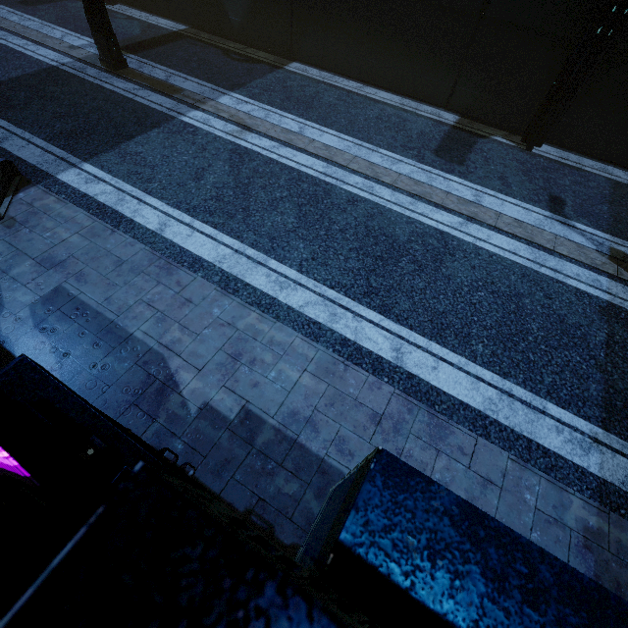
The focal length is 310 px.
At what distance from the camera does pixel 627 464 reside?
4.24m

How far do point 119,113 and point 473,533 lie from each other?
1116 centimetres

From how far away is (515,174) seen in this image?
8297 millimetres

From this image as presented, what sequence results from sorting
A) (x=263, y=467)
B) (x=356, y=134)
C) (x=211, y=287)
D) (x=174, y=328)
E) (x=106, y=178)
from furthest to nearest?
(x=356, y=134) → (x=106, y=178) → (x=211, y=287) → (x=174, y=328) → (x=263, y=467)

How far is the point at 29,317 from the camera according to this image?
4758 millimetres

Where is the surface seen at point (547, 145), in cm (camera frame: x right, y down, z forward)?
(696, -502, 938)

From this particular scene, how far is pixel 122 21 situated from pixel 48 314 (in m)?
14.4

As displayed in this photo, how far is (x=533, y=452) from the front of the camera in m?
4.23

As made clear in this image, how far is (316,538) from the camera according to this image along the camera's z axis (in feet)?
3.59

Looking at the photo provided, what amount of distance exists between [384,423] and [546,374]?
2814 millimetres

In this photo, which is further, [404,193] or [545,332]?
[404,193]

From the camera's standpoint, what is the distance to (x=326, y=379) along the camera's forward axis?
180 inches

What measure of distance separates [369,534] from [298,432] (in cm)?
358

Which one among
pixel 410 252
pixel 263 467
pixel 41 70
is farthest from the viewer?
pixel 41 70

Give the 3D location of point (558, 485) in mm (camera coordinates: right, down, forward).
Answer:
(3137, 2194, 4023)

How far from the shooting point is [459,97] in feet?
32.2

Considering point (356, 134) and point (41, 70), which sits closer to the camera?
point (356, 134)

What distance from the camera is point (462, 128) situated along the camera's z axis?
958 centimetres

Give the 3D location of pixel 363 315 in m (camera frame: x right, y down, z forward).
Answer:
(0.83, 0.02, 5.29)

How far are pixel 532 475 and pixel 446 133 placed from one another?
9.12 m

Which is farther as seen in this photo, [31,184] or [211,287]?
[31,184]

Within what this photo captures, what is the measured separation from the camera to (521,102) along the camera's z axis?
30.0 ft

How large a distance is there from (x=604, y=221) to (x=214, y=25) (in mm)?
14903
